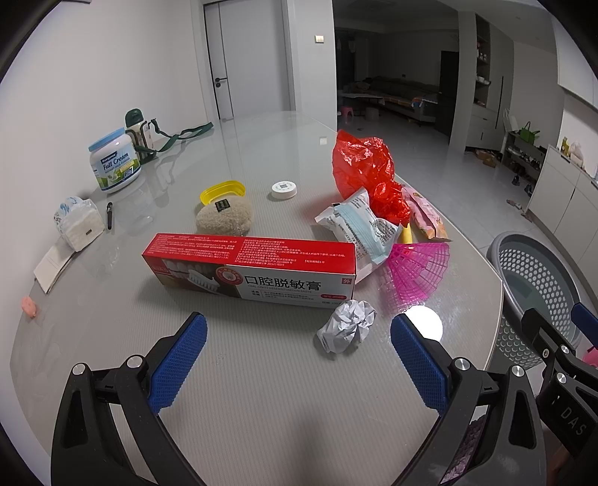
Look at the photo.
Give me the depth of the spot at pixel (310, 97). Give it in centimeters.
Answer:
191cm
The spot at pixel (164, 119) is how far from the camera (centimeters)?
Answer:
143cm
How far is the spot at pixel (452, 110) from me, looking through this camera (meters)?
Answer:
2.80m
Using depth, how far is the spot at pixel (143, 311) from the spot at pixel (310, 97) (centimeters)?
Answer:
235cm
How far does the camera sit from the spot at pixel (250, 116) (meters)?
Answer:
0.92m
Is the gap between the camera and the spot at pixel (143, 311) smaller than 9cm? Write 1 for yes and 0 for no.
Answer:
0
